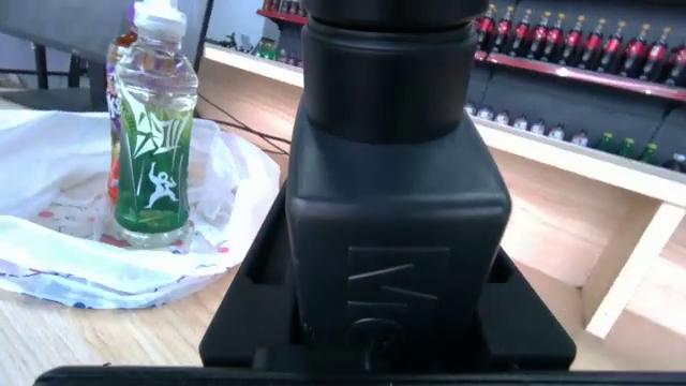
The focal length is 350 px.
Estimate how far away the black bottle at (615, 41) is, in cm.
152.8
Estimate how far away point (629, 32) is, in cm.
158.5
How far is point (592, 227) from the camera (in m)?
0.458
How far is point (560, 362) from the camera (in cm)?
6.7
